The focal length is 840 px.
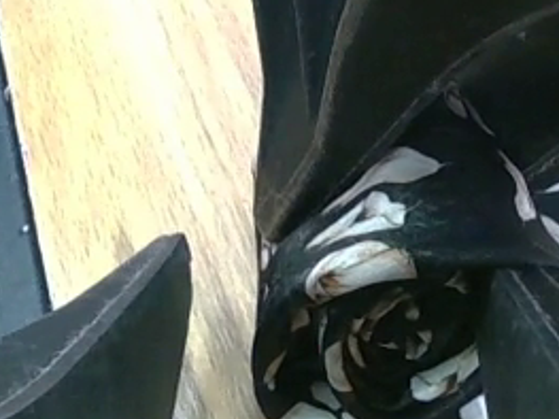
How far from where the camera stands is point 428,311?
135mm

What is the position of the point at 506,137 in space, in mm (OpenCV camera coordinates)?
(38, -12, 136)

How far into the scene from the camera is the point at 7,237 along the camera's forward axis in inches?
7.34

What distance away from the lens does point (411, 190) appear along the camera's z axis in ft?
0.402

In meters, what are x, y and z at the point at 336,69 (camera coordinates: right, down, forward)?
(0.007, -0.017, 0.103)

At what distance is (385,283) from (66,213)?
3.50 inches

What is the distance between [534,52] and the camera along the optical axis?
13.1cm

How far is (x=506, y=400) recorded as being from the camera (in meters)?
0.113

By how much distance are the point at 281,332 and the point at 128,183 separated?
0.232 feet

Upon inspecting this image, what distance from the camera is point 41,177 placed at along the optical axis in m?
0.192

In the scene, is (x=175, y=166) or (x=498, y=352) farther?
(x=175, y=166)

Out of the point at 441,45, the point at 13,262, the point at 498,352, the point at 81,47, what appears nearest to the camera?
the point at 441,45

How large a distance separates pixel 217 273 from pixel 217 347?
0.053 ft

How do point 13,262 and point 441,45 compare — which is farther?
point 13,262

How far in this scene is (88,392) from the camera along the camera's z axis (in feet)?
0.328

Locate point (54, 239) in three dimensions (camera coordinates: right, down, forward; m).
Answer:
(-0.048, 0.006, 0.185)

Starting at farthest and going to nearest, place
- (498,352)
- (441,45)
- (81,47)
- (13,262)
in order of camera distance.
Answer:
(81,47) > (13,262) > (498,352) > (441,45)

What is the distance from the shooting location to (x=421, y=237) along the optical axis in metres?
0.119

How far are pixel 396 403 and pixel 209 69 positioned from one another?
9.6cm

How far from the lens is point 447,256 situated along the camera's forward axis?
118 mm

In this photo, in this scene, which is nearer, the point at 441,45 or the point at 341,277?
the point at 441,45

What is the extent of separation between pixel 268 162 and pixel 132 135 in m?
0.059

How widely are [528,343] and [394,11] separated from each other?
0.043m
